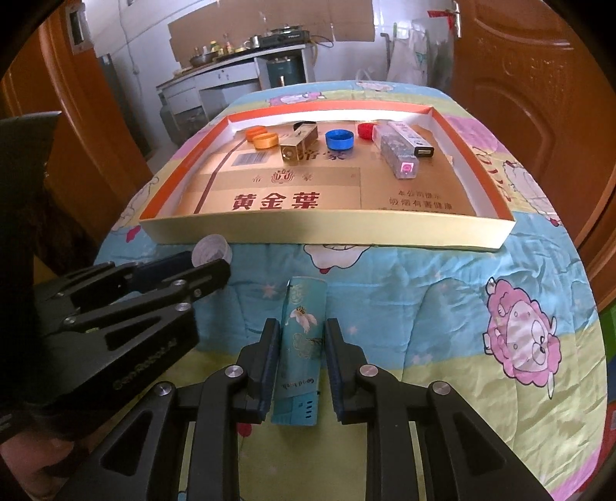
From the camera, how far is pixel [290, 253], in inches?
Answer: about 6.4 in
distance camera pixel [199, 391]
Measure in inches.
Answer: about 2.7 in
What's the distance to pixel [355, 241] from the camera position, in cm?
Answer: about 15.6 cm
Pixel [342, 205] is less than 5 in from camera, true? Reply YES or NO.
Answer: NO
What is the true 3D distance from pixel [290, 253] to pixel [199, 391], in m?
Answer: about 0.111 m
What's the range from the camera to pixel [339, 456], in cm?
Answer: about 8.8 cm
